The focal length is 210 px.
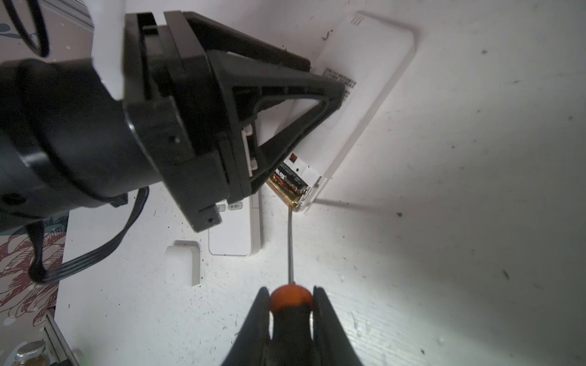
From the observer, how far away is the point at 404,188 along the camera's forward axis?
0.397 ft

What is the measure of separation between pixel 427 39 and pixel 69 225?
74.6cm

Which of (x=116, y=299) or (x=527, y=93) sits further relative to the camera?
(x=116, y=299)

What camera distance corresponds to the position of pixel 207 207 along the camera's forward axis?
0.092 metres

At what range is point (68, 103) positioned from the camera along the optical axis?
0.074 metres

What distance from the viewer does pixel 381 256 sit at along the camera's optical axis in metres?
0.125

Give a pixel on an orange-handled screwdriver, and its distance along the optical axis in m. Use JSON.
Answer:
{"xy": [290, 297], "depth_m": 0.081}

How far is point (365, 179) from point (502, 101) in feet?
0.243

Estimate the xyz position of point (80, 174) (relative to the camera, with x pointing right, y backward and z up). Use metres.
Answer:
(-0.082, -0.080, 0.002)

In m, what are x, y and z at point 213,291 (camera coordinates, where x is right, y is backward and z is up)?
(-0.078, -0.203, -0.103)

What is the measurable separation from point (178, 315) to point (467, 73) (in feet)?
1.041

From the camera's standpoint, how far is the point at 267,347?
0.072 m

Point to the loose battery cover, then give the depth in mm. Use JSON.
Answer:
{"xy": [183, 266], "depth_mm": 214}

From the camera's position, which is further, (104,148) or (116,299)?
(116,299)

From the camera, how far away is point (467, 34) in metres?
0.111

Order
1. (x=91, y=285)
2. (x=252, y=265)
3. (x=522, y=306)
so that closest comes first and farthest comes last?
(x=522, y=306) < (x=252, y=265) < (x=91, y=285)

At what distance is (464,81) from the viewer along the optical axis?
0.110 meters

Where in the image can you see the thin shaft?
(290, 247)

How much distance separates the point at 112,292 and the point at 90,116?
0.382m

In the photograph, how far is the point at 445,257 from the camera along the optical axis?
0.356 feet
